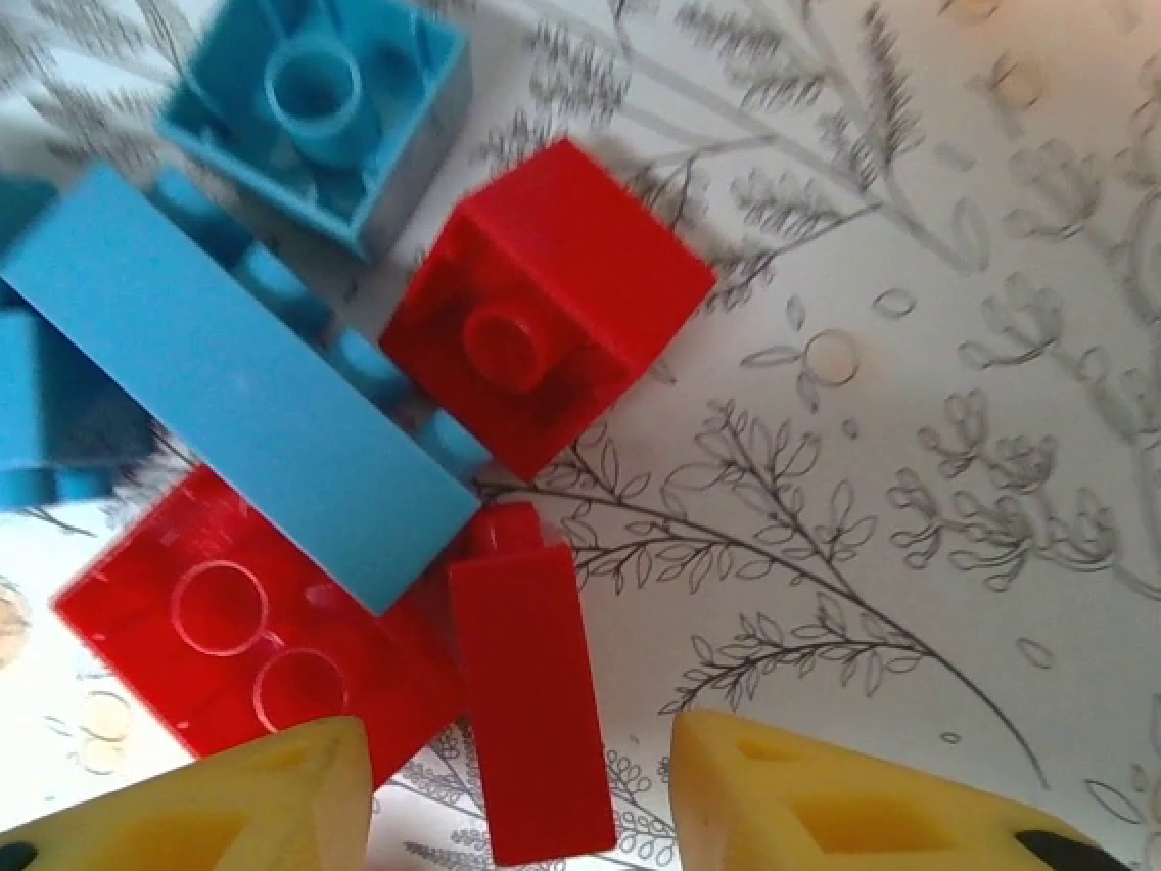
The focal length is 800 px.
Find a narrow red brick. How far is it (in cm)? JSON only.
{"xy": [528, 673], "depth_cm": 9.6}
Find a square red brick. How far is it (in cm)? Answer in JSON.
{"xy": [548, 326], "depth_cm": 10.4}
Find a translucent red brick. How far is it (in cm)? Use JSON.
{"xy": [242, 632], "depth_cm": 10.6}
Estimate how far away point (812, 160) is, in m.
0.129
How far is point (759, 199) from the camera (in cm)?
12.9
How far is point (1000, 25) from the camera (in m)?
0.130
